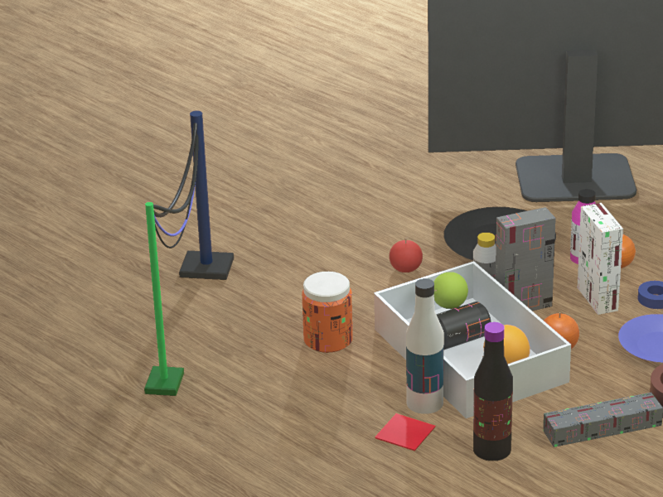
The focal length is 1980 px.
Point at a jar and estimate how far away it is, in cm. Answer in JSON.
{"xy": [463, 324], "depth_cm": 333.4}
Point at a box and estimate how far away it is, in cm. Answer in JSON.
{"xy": [599, 258], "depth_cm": 338.8}
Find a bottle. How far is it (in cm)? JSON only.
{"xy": [493, 398], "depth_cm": 303.6}
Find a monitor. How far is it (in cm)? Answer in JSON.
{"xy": [548, 87], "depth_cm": 374.2}
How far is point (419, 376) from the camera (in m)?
3.17
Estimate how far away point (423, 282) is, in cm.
311.8
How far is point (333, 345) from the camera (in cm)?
335.3
